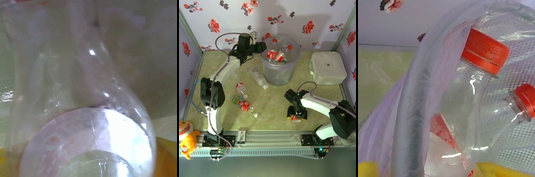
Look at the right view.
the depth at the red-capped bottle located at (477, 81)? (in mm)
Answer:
Roughly 158 millimetres.
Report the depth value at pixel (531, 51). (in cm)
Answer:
It's roughly 22.6 centimetres from the lens.
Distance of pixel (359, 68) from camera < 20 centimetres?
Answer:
Nope
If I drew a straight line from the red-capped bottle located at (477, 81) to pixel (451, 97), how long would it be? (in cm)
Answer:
1.8 centimetres or so.
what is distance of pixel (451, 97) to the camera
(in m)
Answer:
About 0.158 metres.
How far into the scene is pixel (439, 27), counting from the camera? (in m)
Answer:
0.113 metres.
